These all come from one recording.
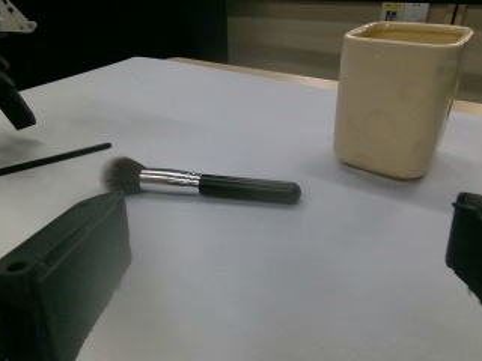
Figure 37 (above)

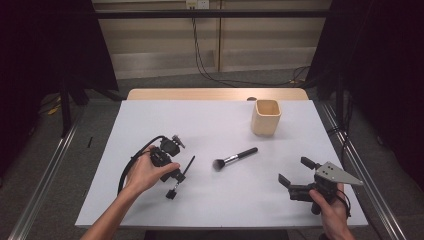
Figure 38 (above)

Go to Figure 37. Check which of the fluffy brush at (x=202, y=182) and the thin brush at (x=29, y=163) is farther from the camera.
the thin brush
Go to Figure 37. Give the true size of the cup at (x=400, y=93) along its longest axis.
around 13.2 cm
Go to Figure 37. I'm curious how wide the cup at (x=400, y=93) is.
around 8.4 cm
